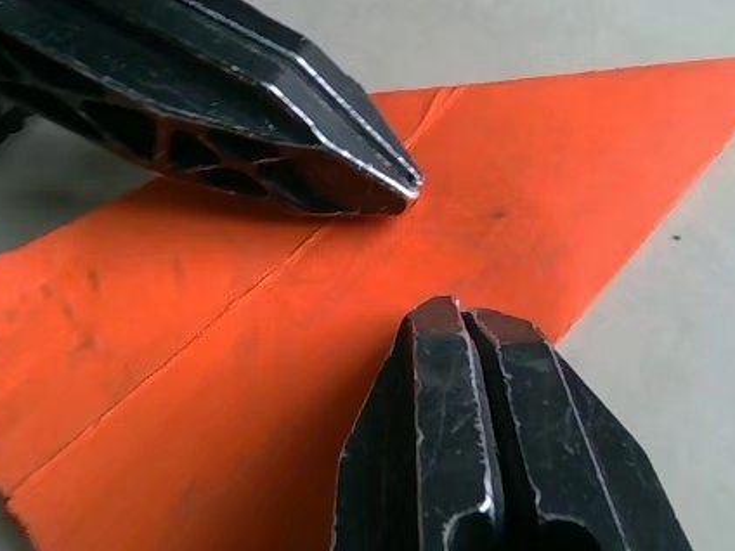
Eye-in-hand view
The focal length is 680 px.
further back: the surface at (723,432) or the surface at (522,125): the surface at (522,125)
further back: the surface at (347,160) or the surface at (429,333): the surface at (347,160)
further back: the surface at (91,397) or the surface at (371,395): the surface at (91,397)
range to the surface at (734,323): 103 mm
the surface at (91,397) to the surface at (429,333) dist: 52 mm
